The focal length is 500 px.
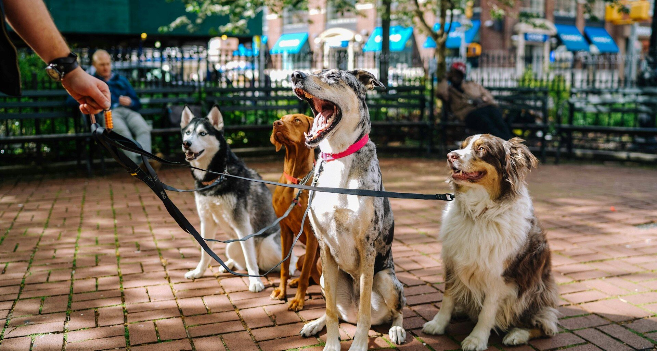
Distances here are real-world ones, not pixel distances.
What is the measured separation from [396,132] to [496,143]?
8767 millimetres

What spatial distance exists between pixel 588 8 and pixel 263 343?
1217cm

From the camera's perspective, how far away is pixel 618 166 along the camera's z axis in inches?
409

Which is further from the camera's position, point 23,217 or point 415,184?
point 415,184

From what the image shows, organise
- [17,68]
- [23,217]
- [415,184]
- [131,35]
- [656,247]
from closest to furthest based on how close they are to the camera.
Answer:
[17,68]
[656,247]
[23,217]
[415,184]
[131,35]

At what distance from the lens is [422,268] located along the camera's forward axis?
4617 millimetres

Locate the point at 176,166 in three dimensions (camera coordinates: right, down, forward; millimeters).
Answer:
(-3030, -181, 10039)

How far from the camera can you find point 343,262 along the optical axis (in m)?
3.10

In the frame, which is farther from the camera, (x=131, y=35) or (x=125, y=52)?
(x=131, y=35)

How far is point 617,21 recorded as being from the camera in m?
14.2

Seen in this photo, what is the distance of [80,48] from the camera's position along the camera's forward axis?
1244cm

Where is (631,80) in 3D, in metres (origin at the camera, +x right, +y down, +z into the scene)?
(6.86, -2.14, 11.39)

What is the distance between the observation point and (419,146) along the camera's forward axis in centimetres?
1142

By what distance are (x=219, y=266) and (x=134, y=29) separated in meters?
12.9

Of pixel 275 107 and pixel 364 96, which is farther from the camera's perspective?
pixel 275 107

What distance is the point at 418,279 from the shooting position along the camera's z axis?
4.37m

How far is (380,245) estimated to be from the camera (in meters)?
3.12

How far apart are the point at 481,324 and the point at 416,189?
480 cm

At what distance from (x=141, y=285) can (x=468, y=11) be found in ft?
46.7

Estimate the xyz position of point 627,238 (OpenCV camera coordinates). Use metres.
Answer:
(3.25, 0.69, 5.48)

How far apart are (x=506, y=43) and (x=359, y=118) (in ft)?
107

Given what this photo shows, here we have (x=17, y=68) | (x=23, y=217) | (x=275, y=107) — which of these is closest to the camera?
(x=17, y=68)

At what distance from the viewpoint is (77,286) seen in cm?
413
